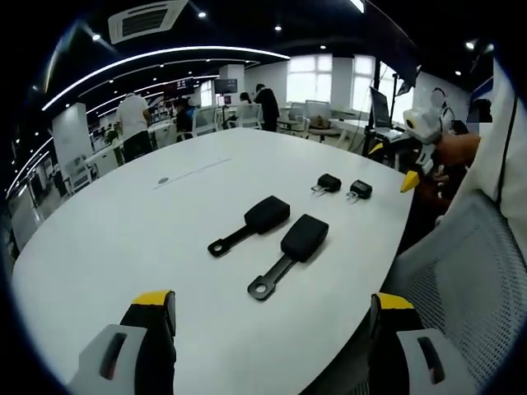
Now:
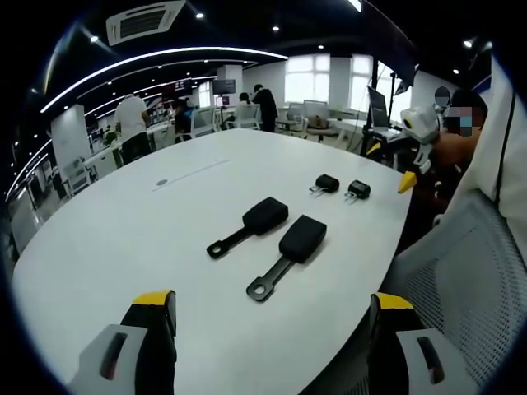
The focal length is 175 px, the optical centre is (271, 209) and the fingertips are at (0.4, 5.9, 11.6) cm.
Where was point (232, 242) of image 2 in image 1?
[234, 240]
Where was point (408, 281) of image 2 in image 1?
[409, 281]
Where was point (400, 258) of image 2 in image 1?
[401, 259]
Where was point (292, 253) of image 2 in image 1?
[294, 252]
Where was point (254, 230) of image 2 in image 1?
[256, 228]
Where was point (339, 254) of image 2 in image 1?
[341, 254]
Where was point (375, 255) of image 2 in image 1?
[377, 256]
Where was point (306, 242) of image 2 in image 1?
[308, 241]
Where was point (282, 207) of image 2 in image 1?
[284, 206]
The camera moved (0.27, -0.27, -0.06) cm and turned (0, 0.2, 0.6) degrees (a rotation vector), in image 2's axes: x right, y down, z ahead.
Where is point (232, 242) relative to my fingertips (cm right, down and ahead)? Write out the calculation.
Match in image 1: (234, 240)
Lens distortion: small
With the camera's turn undone = (234, 240) rotated by (0, -0.2, -0.6) degrees = (234, 240)
Parallax in x = 234 - 232 = 2 px, too small to triangulate
Estimated depth: about 27.7 cm
Right of the camera: about -6.3 cm
Down from the camera: about 5.4 cm
Offset = (right, down, depth) - fingertips = (-6.3, 5.4, 27.7) - (0.4, 5.9, 11.6) = (-6.7, -0.5, 16.1) cm
Between the fingers? no
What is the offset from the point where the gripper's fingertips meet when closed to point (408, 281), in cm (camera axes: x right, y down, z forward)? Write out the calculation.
Match in image 1: (409, 281)
Lens distortion: too large to triangulate
Estimated depth: about 18.5 cm
Right of the camera: about 20.5 cm
Down from the camera: about 10.7 cm
Offset = (right, down, depth) - fingertips = (20.5, 10.7, 18.5) - (0.4, 5.9, 11.6) = (20.1, 4.8, 6.9) cm
Between the fingers? no
